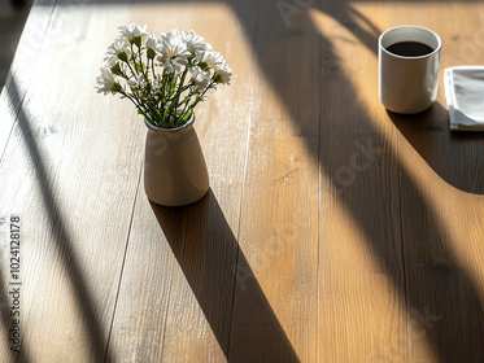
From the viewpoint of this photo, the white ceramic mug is 143 cm away.
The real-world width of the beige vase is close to 7 cm.
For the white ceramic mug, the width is 8 cm.
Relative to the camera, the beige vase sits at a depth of 132 cm.
